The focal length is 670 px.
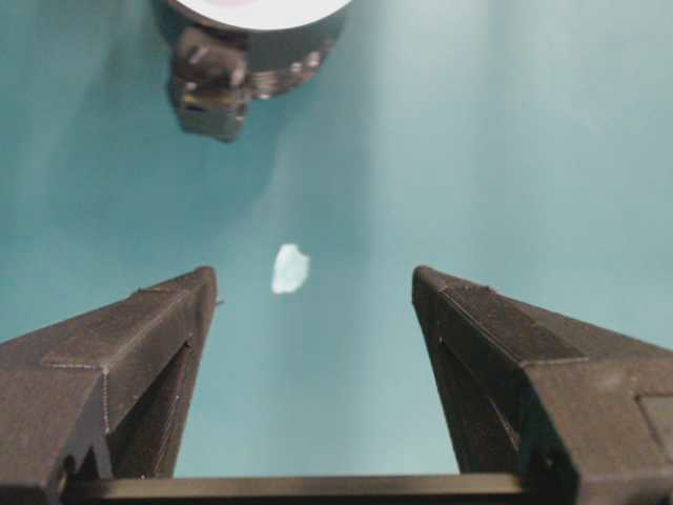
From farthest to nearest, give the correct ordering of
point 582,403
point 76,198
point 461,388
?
1. point 76,198
2. point 461,388
3. point 582,403

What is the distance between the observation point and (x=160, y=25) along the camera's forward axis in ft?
0.769

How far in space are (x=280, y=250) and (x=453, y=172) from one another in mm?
74

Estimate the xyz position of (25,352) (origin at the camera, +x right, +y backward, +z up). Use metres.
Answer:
(-0.044, -0.099, -0.015)

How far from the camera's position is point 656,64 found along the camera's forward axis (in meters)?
0.273

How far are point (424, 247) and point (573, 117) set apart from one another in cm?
8.2

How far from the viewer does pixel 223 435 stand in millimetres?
239

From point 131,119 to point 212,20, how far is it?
0.252ft

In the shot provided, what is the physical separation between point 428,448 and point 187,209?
12.5 centimetres

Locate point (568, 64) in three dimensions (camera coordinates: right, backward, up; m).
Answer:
(0.099, -0.270, 0.074)

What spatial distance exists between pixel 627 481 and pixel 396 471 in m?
0.182

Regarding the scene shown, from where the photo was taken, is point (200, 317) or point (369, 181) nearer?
point (200, 317)

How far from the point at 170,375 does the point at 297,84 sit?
0.150 meters

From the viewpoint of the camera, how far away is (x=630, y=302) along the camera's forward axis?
0.259m

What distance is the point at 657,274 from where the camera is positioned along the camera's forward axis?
26.1 cm

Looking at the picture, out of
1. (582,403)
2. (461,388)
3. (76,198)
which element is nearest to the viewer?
(582,403)

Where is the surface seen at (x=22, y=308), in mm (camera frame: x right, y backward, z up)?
(-108, -240, -22)

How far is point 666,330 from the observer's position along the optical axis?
0.848ft

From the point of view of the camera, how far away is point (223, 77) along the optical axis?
7.41 inches

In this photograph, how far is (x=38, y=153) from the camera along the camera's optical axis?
0.811 feet

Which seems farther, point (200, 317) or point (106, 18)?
point (106, 18)

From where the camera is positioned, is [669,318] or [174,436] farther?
[669,318]

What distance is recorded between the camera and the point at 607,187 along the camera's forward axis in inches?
10.41
